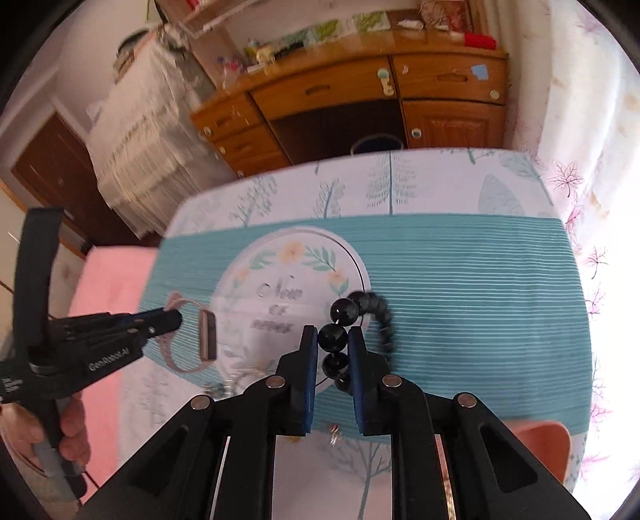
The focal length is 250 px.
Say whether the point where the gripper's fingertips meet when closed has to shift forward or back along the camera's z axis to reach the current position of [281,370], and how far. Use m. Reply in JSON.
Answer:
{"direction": "back", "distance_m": 0.041}

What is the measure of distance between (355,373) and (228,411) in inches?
1.95

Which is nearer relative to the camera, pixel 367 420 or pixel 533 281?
pixel 367 420

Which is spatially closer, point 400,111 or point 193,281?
point 193,281

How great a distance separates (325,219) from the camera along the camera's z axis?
286 millimetres

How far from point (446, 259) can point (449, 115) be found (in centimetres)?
64.8

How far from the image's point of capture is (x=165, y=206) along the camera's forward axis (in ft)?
4.07

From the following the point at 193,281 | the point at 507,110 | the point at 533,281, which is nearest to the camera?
the point at 533,281

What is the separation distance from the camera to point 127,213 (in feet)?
4.68

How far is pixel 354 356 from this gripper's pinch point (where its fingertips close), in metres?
0.03

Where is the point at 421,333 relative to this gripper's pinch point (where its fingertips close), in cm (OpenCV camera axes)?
(7.6, 1.2, 6.3)

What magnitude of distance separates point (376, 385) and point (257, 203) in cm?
33.3

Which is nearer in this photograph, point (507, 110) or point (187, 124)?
point (507, 110)

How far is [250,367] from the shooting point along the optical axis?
23.0 cm

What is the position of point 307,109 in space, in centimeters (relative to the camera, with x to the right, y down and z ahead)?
(-7.8, -56.7, 69.8)

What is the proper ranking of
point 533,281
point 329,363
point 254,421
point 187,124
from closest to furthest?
point 254,421 → point 329,363 → point 533,281 → point 187,124

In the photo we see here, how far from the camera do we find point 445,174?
0.26 metres

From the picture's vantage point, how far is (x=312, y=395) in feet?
0.27

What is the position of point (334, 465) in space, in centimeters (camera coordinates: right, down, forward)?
(0.4, 16.1, 16.2)

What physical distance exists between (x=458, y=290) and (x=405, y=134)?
2.323 ft

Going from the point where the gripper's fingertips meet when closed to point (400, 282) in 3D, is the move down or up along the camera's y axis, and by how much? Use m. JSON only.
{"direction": "up", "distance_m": 0.030}

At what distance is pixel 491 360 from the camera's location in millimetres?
160

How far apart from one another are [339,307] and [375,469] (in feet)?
0.47

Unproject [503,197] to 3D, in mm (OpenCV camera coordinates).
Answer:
(198, -89, 218)

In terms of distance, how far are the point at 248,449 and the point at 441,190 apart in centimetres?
28.9

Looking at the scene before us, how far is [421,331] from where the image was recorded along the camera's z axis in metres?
0.19

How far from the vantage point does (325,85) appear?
0.60 metres
